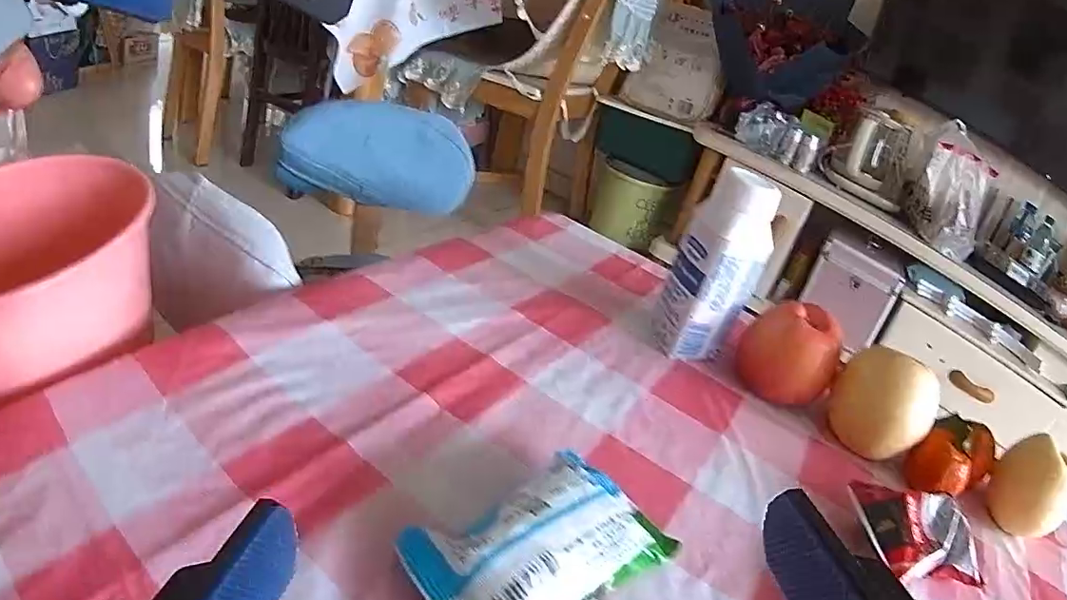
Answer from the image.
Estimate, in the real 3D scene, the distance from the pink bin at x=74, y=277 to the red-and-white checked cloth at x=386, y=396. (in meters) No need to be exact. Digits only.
0.18
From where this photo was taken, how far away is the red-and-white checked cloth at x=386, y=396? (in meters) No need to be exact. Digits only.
0.30
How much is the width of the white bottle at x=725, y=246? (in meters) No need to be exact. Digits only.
0.06
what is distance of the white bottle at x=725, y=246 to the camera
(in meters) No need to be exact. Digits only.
0.36
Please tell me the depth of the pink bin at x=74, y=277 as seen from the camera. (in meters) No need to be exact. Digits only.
0.23
